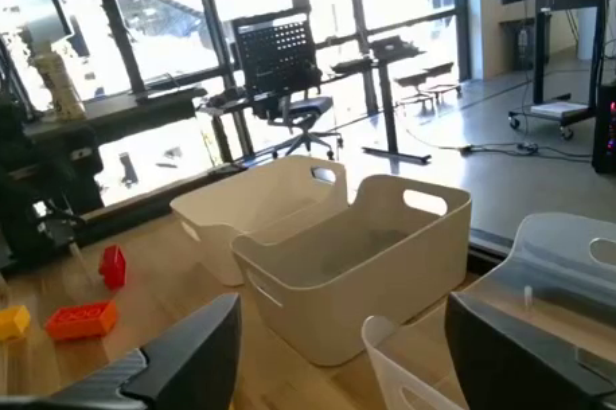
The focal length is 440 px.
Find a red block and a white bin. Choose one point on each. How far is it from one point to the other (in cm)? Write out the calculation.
Red block: pixel (112, 269), depth ≈ 53.5 cm
White bin: pixel (281, 190), depth ≈ 62.6 cm
Offset across the image ≈ 23.0 cm
Depth offset = 62.6 - 53.5 = 9.1 cm
Total distance = √(offset across the image² + depth offset²) = √(23.0² + 9.1²) = 24.7 cm
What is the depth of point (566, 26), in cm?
416.2
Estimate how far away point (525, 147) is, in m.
3.020
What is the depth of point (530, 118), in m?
3.501
